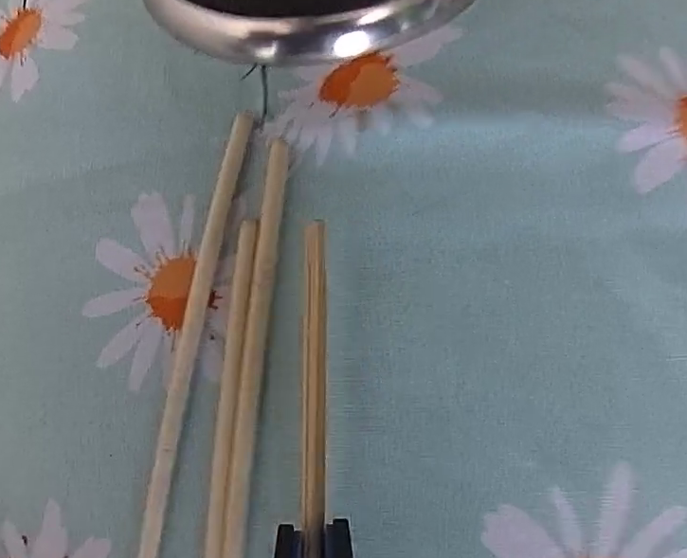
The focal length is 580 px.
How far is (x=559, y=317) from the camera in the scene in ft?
0.447

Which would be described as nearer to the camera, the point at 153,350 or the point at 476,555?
the point at 476,555

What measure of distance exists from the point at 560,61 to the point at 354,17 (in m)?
0.059

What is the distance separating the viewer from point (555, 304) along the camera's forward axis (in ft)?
0.450

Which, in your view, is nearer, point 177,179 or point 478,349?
point 478,349

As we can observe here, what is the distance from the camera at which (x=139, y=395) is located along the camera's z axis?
0.479ft

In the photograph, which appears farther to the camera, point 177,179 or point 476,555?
point 177,179

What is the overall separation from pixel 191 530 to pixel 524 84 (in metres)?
0.150

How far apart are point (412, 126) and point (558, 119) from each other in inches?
1.57

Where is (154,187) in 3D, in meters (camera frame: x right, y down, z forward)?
(-0.053, -0.028, 0.159)

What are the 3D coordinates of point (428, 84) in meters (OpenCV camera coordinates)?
(0.024, -0.055, 0.155)

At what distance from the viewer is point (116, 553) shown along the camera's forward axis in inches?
5.39

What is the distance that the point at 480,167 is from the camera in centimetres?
14.7

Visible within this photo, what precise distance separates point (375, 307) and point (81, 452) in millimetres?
90

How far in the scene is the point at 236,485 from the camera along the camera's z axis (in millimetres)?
135

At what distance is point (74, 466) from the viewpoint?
14.4 cm

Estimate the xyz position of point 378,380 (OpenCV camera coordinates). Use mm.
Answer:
(8, 24, 139)

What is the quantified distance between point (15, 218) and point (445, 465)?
0.487ft

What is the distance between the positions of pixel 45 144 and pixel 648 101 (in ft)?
0.602

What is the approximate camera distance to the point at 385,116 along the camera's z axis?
0.154 m

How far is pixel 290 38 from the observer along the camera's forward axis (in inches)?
6.24
